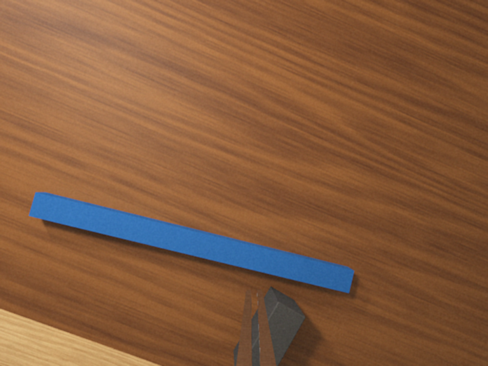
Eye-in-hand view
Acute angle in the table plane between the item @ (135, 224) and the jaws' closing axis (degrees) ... 16
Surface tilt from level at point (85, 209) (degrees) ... 0
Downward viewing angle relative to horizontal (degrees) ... 86
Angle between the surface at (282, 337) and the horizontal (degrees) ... 0
